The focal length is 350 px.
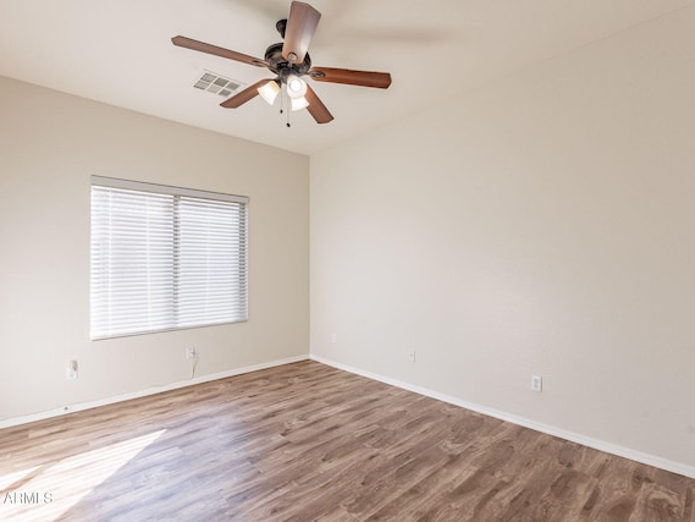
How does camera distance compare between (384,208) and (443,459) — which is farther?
(384,208)

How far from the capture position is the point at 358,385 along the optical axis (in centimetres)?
382

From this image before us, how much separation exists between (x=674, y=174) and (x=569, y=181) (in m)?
0.58

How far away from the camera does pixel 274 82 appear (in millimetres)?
2381

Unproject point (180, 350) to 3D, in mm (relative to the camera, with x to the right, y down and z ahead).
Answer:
(-1803, 963, 3867)

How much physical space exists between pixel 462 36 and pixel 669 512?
9.95 feet

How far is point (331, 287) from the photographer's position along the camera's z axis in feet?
15.3

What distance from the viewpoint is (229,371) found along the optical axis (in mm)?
4192

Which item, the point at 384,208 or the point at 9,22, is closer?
the point at 9,22

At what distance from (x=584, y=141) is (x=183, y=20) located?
2834 mm

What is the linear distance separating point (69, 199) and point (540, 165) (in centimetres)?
405

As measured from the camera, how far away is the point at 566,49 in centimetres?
254

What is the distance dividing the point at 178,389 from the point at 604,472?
12.3 feet

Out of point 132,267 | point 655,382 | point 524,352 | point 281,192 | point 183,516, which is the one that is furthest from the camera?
point 281,192

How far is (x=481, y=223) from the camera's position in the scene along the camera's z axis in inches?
122

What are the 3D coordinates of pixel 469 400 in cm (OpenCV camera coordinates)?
(111, 126, 317)

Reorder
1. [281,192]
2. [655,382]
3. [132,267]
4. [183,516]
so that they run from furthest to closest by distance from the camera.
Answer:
1. [281,192]
2. [132,267]
3. [655,382]
4. [183,516]

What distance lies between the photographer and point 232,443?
2.60m

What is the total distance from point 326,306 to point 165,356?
1944 mm

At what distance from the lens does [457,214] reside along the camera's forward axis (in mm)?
3276

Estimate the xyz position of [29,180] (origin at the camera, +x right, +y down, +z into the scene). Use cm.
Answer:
(-269, -68, 307)

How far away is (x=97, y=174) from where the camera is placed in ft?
11.1
